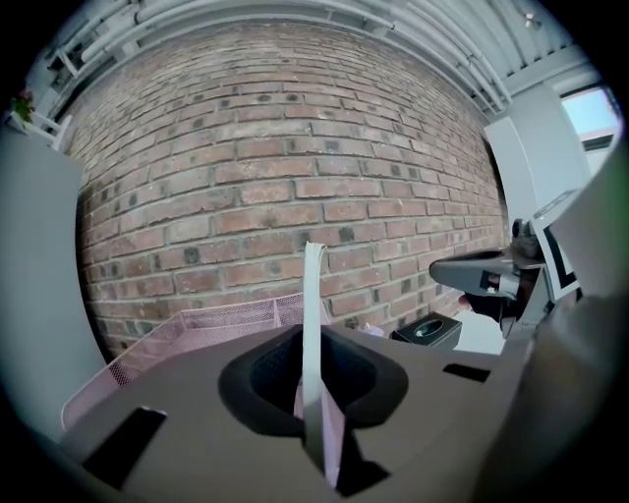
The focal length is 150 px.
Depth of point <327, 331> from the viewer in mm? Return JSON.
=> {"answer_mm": 91}
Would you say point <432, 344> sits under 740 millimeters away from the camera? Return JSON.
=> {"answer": true}
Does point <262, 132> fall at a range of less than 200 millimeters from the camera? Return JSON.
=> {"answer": false}
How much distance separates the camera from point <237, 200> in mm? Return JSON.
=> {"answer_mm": 294}
